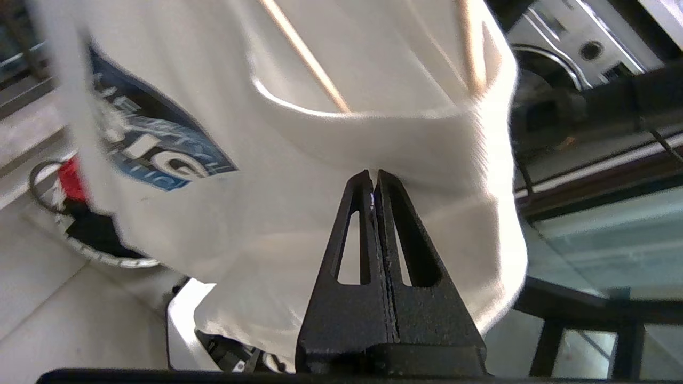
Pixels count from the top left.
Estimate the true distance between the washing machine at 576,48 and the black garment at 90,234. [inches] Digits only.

53.7

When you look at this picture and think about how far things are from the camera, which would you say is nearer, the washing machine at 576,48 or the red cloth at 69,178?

red cloth

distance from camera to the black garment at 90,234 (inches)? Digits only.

31.0

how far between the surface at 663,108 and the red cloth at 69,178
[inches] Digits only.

41.1

